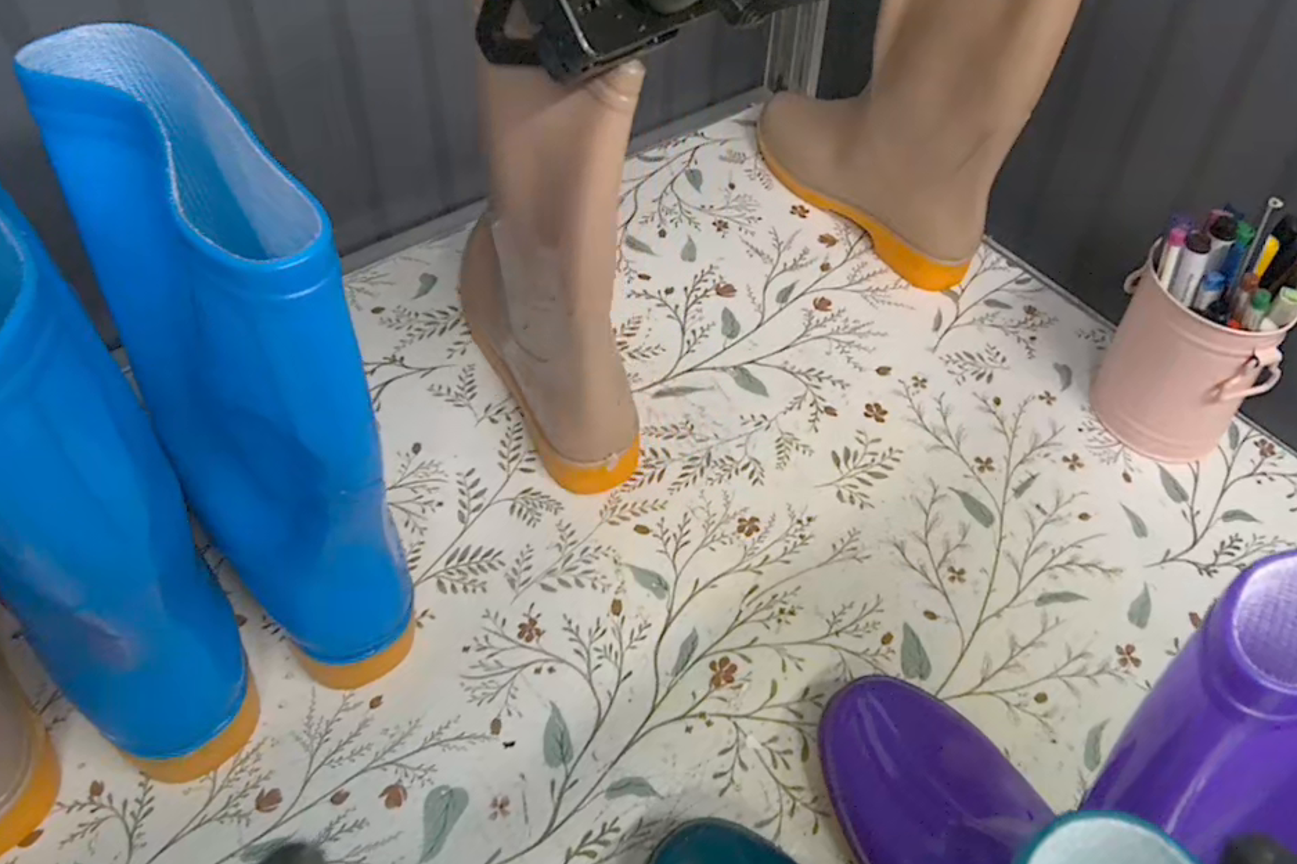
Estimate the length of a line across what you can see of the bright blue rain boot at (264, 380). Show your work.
True size ≈ 28.8 cm
Edge pixels: (125, 25), (380, 676)
Size in pixels = sqrt((380 - 125)^2 + (676 - 25)^2) = 699 px
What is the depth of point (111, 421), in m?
0.302
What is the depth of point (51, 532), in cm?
29.2
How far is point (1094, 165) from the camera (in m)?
0.746
